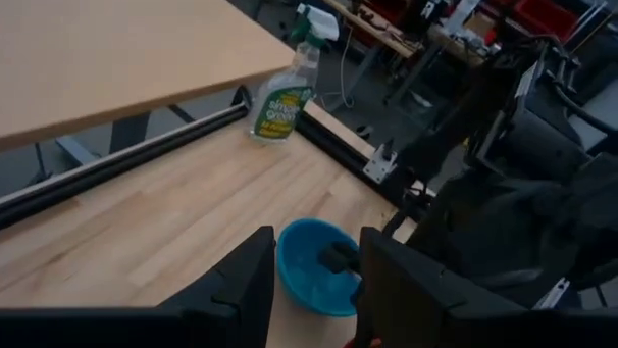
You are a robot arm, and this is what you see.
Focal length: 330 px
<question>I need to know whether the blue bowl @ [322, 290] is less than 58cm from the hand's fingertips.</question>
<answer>yes</answer>
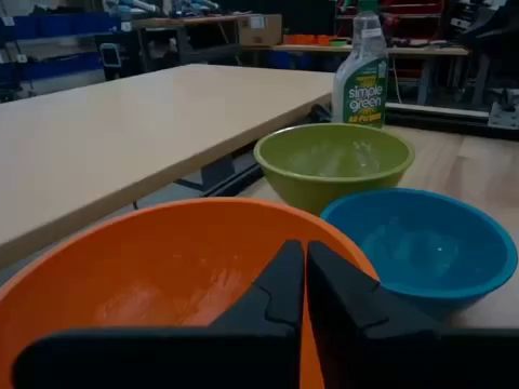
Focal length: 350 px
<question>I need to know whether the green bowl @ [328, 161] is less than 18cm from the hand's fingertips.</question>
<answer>no</answer>
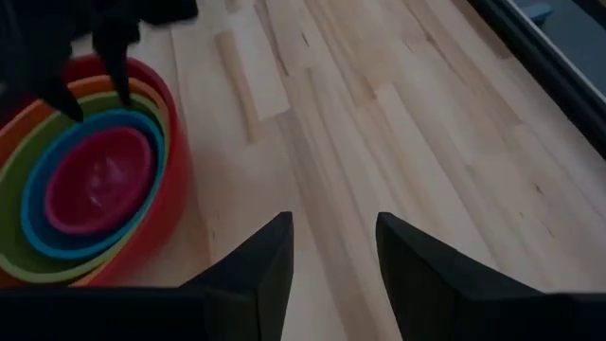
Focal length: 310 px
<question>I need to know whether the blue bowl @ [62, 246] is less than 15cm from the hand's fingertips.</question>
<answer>no</answer>
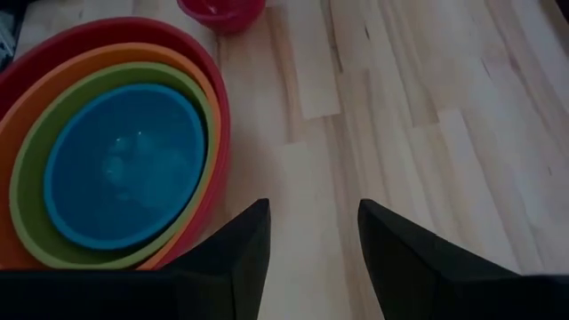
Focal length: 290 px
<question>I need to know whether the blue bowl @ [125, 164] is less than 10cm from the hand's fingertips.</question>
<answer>no</answer>
